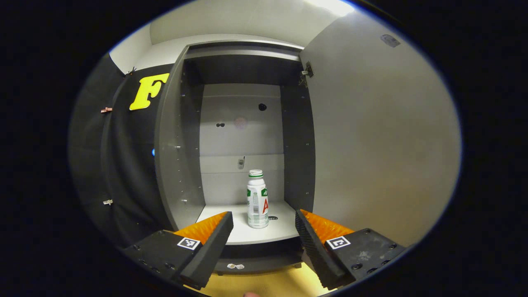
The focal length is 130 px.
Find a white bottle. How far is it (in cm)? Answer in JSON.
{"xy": [257, 199], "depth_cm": 32.2}
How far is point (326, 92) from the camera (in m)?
0.231
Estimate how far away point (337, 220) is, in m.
0.199
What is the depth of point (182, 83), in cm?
27.4
